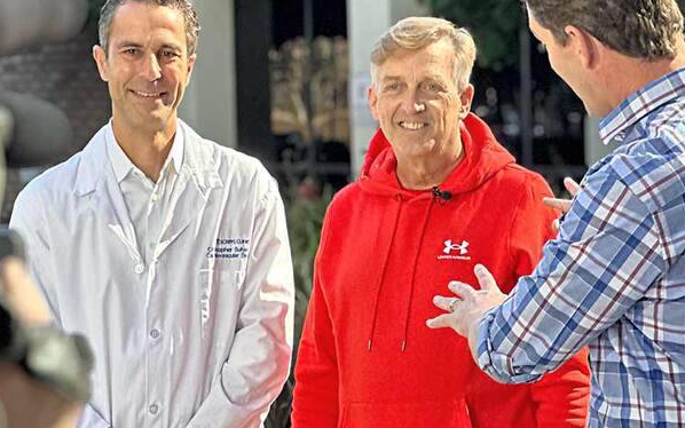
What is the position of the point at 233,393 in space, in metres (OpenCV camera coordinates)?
(-0.28, 0.46, 3.91)

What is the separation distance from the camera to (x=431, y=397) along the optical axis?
3.76 m

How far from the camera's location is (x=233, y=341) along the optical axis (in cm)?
402

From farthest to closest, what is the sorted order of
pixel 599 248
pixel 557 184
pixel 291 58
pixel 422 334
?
pixel 291 58
pixel 557 184
pixel 422 334
pixel 599 248

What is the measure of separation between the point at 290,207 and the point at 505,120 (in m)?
6.31

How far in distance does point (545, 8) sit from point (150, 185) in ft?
4.53

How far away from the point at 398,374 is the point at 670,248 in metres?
1.08

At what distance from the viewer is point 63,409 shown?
159 centimetres

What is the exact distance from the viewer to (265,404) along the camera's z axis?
404cm

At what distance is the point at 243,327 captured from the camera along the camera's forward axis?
4.03 meters

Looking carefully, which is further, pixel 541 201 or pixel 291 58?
pixel 291 58

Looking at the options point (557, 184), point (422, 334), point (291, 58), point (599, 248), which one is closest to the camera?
point (599, 248)

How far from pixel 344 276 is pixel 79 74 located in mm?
16758

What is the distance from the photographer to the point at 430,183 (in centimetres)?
395

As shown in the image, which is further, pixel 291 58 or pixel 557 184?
pixel 291 58

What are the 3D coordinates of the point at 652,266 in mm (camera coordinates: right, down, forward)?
(586, 99, 2909)

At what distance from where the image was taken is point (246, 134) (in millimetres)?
19639

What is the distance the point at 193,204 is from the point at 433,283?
700 millimetres

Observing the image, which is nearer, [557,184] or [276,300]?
[276,300]

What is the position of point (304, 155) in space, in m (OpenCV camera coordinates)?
(-0.48, -0.73, 18.98)

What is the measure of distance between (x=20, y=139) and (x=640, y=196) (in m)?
1.54

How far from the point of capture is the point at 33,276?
13.1 feet

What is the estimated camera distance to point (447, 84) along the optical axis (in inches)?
156
